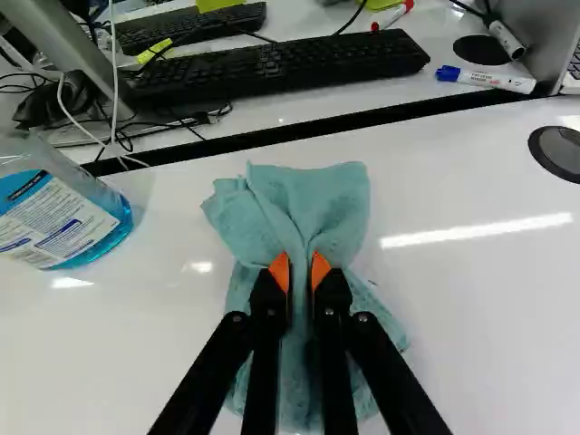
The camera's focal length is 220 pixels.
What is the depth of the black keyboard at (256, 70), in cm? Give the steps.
Real size ≈ 43.3 cm
Edge pixels: (132, 89), (421, 47)
Size in the image = √((421 − 132)² + (89 − 47)²) = 292 px
Depth = focal length × real size ÷ size in the image = 220 × 43.3 ÷ 292 = 32.6 cm
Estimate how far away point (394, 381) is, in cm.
9.1
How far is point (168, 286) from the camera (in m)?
0.220
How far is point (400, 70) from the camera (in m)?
0.310
